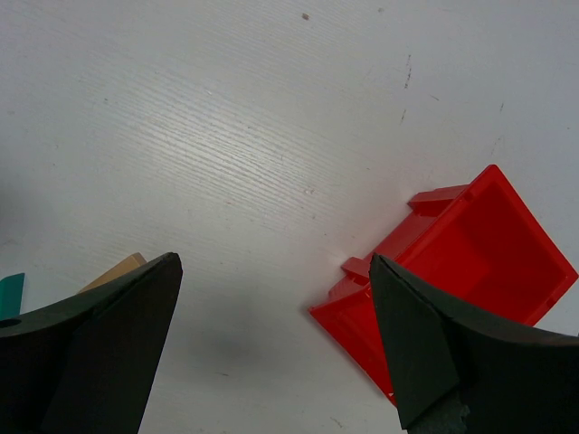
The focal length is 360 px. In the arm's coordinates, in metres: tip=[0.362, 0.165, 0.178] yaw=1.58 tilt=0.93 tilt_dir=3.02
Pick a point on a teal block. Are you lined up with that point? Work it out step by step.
Teal block: at (13, 284)
Going straight down, the gripper lands at: (249, 246)
Offset right in the picture ≈ -0.181 m
Offset up in the picture ≈ -0.029 m
Picture right, in the arm's axes = (cos(yaw), sin(yaw)) = (cos(1.58), sin(1.58)) = (-0.009, 1.000)
Picture up, in the arm's axes = (-sin(yaw), cos(yaw)) = (-1.000, -0.009)
Move = offset right × picture right + offset up × picture up = -0.181 × (-0.009, 1.000) + (-0.029) × (-1.000, -0.009) = (0.031, -0.181) m
Goal = tip + move = (0.362, 0.165) + (0.031, -0.181) = (0.393, -0.016) m
Distance to move = √(0.031² + (-0.181)²) = 0.184 m
Lined up (within 0.02 m)? 0.184 ≥ 0.02, so no
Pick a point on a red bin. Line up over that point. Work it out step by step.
Red bin: at (471, 239)
Going straight down, the gripper lands at: (249, 246)
Offset right in the picture ≈ 0.214 m
Offset up in the picture ≈ 0.007 m
Picture right, in the arm's axes = (cos(yaw), sin(yaw)) = (cos(1.58), sin(1.58)) = (-0.009, 1.000)
Picture up, in the arm's axes = (-sin(yaw), cos(yaw)) = (-1.000, -0.009)
Move = offset right × picture right + offset up × picture up = 0.214 × (-0.009, 1.000) + 0.007 × (-1.000, -0.009) = (-0.009, 0.214) m
Goal = tip + move = (0.362, 0.165) + (-0.009, 0.214) = (0.353, 0.379) m
Distance to move = √((-0.009)² + 0.214²) = 0.214 m
Lined up before the move (within 0.02 m)? 0.214 ≥ 0.02, so no
